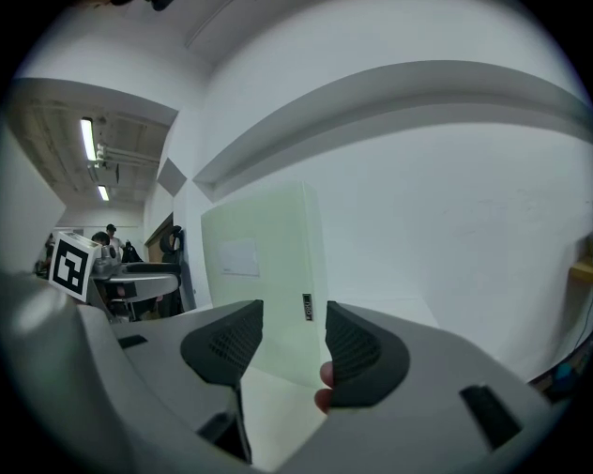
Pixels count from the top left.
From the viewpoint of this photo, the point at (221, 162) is 69 centimeters away.
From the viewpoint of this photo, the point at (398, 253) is 39 centimeters away.
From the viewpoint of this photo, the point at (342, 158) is 46 centimeters away.
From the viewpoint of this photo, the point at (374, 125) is 39 centimeters away.
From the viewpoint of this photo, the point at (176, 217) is 89 centimeters away.
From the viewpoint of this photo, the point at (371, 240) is 43 centimeters away.
